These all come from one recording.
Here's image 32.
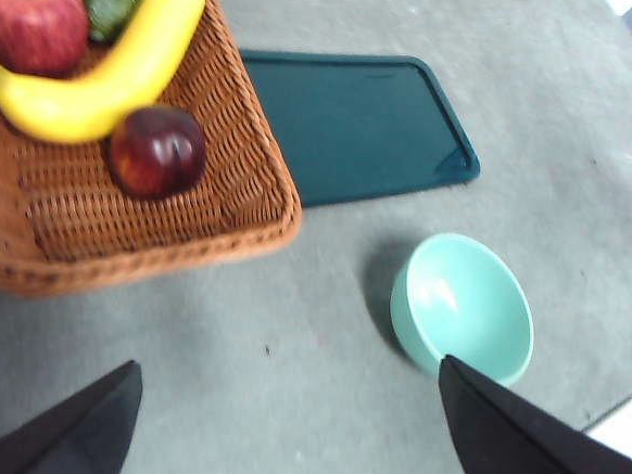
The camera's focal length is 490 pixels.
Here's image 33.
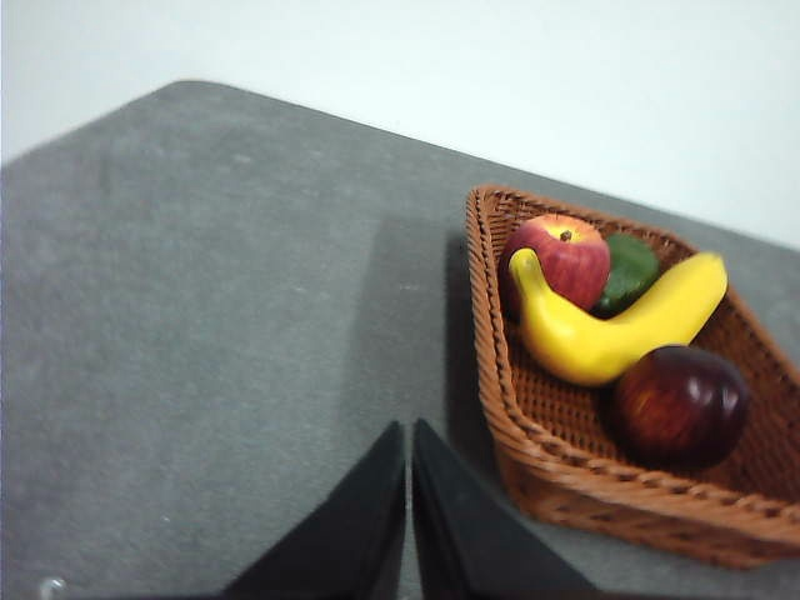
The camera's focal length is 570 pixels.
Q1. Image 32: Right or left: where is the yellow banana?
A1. left

